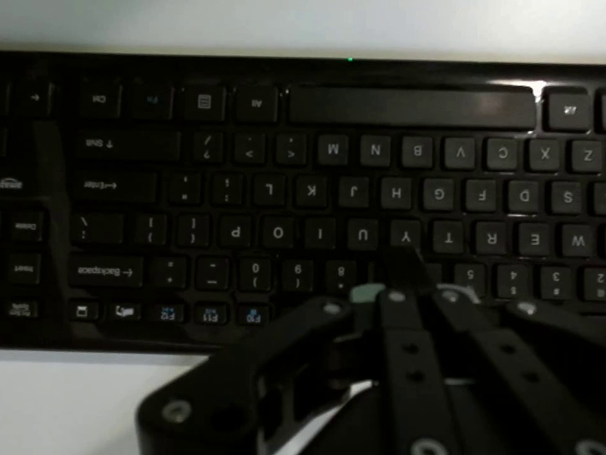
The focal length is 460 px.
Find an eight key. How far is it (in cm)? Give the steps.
Location: (342, 276)
Endpoints: (325, 276), (356, 276)
Span in pixels = 356 - 325 = 31 px
Physical span ≈ 1.4 cm
Distance = focal length * physical span / span in pixels = 460 * 1.4 / 31 = 20.8 cm
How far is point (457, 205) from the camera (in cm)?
20.8
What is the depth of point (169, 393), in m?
0.09
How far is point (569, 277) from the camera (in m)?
0.20
